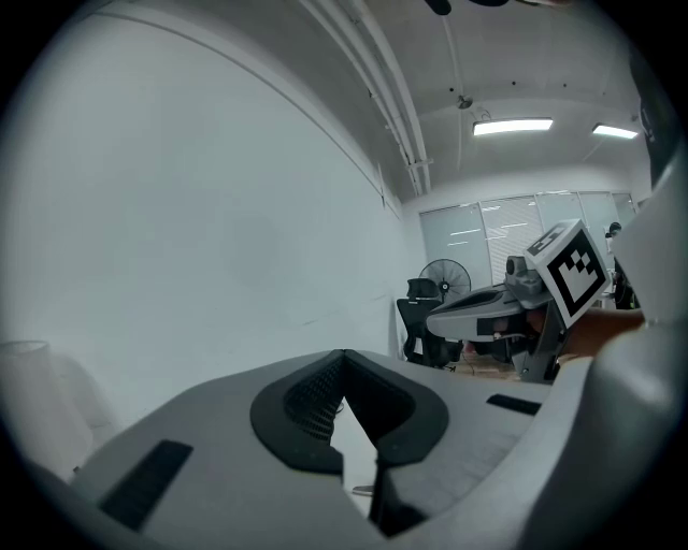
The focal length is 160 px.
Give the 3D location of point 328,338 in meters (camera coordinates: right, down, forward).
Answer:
(-0.058, 0.300, 0.685)

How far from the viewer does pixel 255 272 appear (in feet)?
1.47

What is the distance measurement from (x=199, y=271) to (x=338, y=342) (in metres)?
0.63

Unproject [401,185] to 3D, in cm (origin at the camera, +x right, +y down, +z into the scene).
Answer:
(117.1, -168.6, 284.1)

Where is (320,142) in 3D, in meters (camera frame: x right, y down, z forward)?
(-0.124, -0.783, 0.824)

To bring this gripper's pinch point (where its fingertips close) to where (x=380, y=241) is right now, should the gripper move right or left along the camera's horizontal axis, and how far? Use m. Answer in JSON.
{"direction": "right", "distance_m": 0.345}

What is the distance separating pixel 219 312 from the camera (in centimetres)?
34.6

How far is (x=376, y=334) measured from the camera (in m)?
1.14

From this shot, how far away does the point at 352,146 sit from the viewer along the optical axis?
1.25 meters

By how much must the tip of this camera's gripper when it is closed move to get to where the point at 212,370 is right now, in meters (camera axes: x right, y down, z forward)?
(-0.324, 0.189, 0.188)

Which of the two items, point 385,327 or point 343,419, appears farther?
point 385,327

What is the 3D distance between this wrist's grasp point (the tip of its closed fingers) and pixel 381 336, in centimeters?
122.9

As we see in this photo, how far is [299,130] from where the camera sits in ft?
2.19

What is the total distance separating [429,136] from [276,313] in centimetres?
331.6

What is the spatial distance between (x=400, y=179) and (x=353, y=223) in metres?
2.60

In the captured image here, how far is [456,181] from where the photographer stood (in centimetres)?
231.6

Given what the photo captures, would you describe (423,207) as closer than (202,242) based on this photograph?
No

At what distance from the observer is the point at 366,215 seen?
48.73 inches

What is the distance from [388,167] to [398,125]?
125.8 cm

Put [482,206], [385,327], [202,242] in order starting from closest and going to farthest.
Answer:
[202,242], [385,327], [482,206]

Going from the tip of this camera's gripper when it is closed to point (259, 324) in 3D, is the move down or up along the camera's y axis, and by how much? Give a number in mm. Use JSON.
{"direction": "down", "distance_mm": 105}

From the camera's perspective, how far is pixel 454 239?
2.38 meters

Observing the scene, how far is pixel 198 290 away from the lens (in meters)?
0.31

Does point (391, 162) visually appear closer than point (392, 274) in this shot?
No

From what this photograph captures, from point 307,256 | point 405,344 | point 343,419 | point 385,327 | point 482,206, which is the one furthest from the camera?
point 482,206

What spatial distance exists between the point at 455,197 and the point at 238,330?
3331 mm

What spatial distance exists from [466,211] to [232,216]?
3177mm
